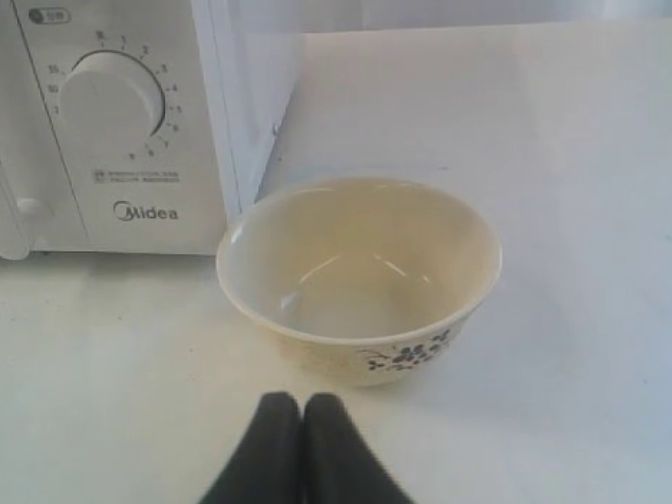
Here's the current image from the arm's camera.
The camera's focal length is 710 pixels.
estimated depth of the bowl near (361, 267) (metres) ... 0.374
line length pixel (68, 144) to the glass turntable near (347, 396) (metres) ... not visible
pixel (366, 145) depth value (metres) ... 0.508
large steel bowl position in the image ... no large steel bowl in this image
